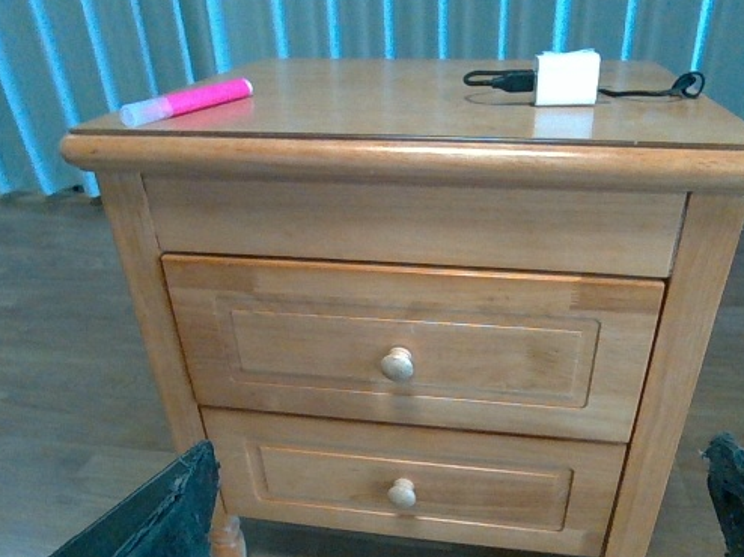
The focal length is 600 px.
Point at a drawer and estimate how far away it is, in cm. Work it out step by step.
Pixel: (508, 351)
Edge pixels: (180, 335), (646, 361)
Size in the image = √((646 - 180)² + (361 - 335)²) = 467 px
Real size ≈ 36.9 cm
Distance = focal length · real size / size in the image = 600 · 36.9 / 467 = 47.4 cm
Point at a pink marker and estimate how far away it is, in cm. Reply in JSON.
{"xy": [152, 110], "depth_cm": 43.4}
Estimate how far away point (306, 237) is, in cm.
43.2
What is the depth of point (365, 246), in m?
0.428
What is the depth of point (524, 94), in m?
0.511
